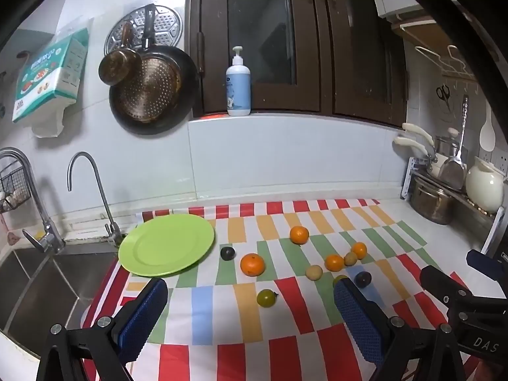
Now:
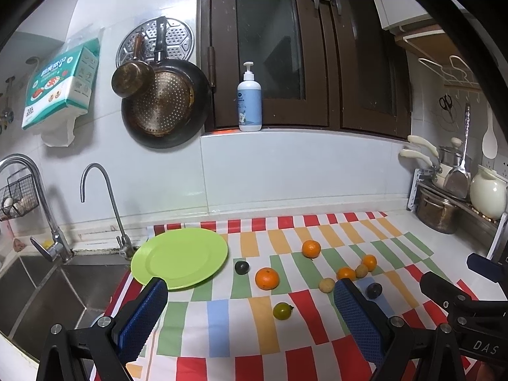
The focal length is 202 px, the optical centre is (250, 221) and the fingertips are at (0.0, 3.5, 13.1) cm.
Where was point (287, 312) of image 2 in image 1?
[271, 299]
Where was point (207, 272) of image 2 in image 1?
[193, 258]
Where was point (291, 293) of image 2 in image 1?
[277, 279]
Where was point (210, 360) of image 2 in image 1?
[192, 348]
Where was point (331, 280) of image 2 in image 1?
[318, 267]
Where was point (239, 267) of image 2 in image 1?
[225, 252]
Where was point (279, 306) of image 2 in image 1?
[263, 293]
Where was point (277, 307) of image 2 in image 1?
[261, 294]
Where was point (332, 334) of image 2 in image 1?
[318, 323]
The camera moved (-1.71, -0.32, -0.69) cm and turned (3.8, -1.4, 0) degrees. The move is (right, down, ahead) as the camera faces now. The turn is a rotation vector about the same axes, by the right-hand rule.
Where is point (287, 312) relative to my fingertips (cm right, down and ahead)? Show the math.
Same point in image 1: (271, 299)
Lens distortion: too large to triangulate
Estimated depth ≈ 27.6 cm
Right of the camera ≈ 5.4 cm
Down from the camera ≈ 13.4 cm
Offset = (right, down, depth) − fingertips = (5.4, 13.4, 27.6) − (0.0, 3.5, 13.1) = (5.4, 9.9, 14.5) cm
Between the fingers? no
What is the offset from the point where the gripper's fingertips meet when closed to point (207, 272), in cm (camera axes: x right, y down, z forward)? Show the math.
Same point in image 1: (193, 258)
Lens distortion: small
Corrected for the turn = (193, 258) rotated by (-3.8, 1.4, 0) degrees = (198, 272)
Shift in x = 198 − 207 = -9 px, too small to triangulate
Estimated depth ≈ 36.9 cm
Right of the camera ≈ -8.2 cm
Down from the camera ≈ 9.5 cm
Offset = (right, down, depth) − fingertips = (-8.2, 9.5, 36.9) − (0.0, 3.5, 13.1) = (-8.2, 6.0, 23.8) cm
Between the fingers? no
